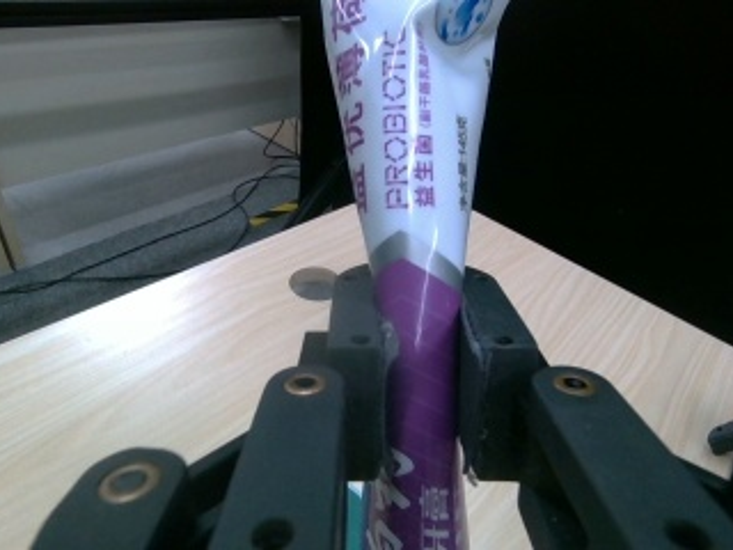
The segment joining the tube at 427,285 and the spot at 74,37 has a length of 147.4 cm.
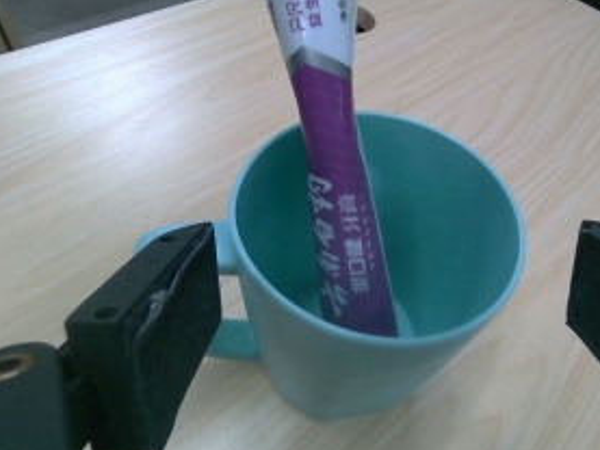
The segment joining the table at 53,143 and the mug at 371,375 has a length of 23.6 cm.
